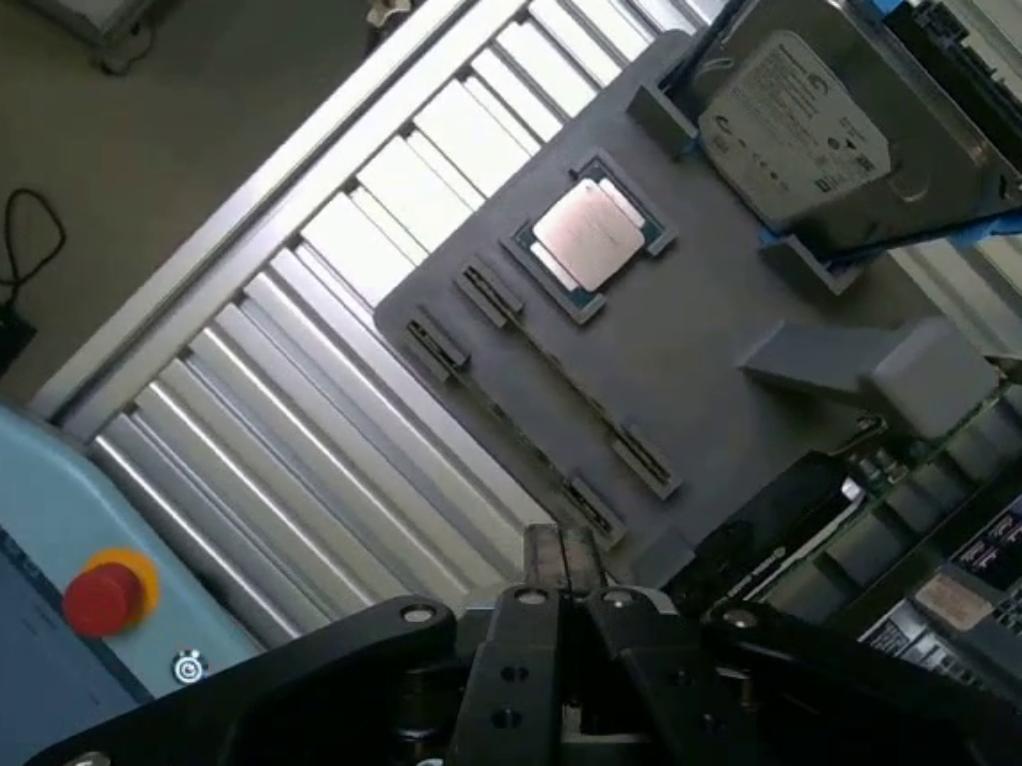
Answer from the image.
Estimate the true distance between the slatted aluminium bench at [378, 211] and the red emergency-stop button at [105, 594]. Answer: 21.5 centimeters
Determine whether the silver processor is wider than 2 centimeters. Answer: yes
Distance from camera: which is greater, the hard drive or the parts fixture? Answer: the parts fixture
